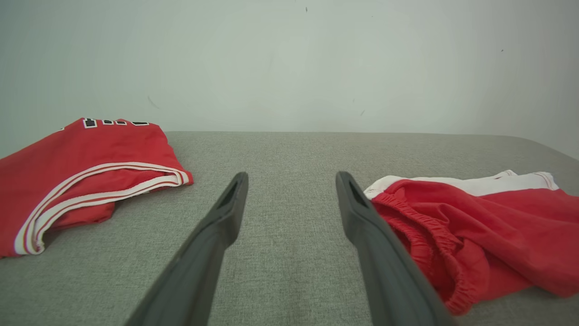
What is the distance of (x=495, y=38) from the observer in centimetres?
54.5

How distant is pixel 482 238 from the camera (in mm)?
162

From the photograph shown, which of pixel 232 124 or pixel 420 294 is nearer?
pixel 420 294

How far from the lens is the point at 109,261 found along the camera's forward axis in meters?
0.184

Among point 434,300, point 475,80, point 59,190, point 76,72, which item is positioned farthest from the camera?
point 475,80

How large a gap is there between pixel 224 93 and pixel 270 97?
114mm

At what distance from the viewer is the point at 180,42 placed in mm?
498

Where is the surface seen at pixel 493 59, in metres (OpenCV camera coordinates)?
(0.556, -0.259, 0.570)

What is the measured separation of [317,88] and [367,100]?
14.2 centimetres

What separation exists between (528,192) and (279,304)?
11.40 inches

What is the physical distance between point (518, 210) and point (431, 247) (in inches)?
5.39

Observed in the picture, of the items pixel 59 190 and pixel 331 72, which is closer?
pixel 59 190

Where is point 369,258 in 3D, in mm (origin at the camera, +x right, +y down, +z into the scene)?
(26, 32, 70)

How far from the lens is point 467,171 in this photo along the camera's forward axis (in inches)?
12.40

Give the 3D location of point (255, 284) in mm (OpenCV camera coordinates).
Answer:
(-24, 100, 173)

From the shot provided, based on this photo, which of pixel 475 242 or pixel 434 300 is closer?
pixel 434 300

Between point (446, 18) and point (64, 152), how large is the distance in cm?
76.6

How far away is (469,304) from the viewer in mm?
133

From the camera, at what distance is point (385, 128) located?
634mm

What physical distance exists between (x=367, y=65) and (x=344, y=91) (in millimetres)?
82

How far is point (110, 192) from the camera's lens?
0.231m

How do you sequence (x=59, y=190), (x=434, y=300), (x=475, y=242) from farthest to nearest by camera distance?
(x=59, y=190) → (x=475, y=242) → (x=434, y=300)

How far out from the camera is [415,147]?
38.4 cm
